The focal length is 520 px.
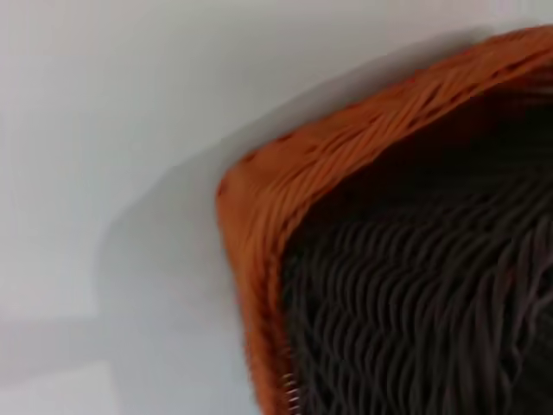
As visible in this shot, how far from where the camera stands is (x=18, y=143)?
0.233 m

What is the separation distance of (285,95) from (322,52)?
0.032 metres

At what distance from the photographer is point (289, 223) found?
21.9cm

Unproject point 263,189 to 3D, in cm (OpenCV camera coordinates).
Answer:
(-0.9, -0.9, 23.5)

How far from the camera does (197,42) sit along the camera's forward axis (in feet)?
0.839

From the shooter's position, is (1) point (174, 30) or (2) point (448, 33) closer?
(1) point (174, 30)

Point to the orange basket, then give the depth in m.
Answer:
[260, 208], 0.227 m

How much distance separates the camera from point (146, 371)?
13.27 inches

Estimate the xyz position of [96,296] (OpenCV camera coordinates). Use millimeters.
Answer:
(-102, 49, 290)

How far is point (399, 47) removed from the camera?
12.81 inches

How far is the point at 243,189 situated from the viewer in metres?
0.254

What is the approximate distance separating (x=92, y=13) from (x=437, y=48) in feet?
0.719

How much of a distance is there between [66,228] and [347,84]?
6.99 inches

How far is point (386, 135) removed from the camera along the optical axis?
225mm

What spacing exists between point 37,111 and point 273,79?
0.120 metres

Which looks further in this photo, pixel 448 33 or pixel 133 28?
pixel 448 33

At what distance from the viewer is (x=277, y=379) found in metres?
0.263
